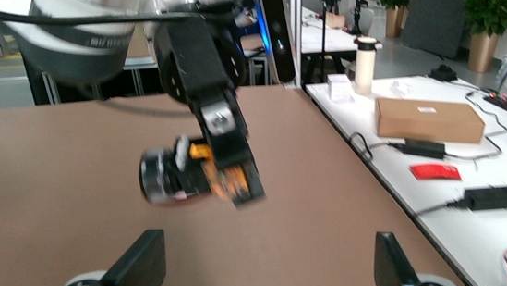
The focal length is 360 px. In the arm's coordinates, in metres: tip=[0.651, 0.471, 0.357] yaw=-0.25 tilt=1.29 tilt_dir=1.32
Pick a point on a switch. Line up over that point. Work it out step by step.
Switch: pixel (199, 174)
Going straight down, the gripper lands: below the picture
Gap right in the picture ≈ -0.081 m
Gap up in the picture ≈ 0.162 m
Picture right, in the arm's axes = (cos(yaw), sin(yaw)) = (cos(-0.25), sin(-0.25)) = (0.969, -0.247)
Picture up, in the arm's axes = (-sin(yaw), cos(yaw)) = (0.247, 0.969)
Move = gap right × picture right + gap up × picture up = -0.081 × (0.969, -0.247) + 0.162 × (0.247, 0.969) = (-0.038, 0.177) m
New position = tip + move = (0.651, 0.471) + (-0.038, 0.177) = (0.613, 0.648) m
Distance to move = √((-0.038)² + 0.177²) = 0.181 m
Already lined up (within 0.02 m)? 0.181 ≥ 0.02, so no
